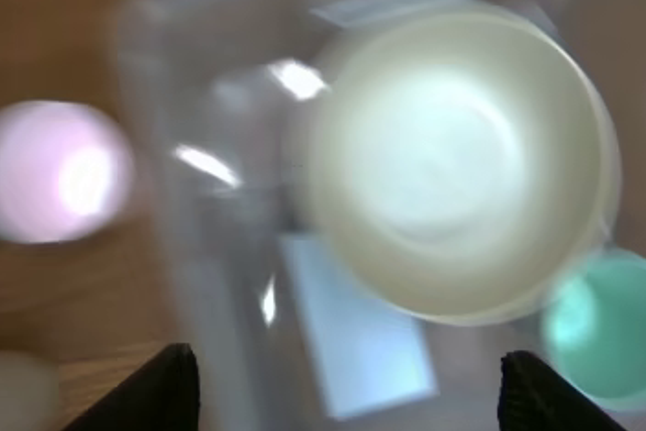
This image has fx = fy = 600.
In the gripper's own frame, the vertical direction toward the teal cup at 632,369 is down.
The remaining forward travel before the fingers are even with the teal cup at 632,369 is 0.160 m.
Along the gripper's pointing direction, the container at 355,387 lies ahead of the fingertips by 0.210 m.
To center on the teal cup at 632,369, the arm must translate right.
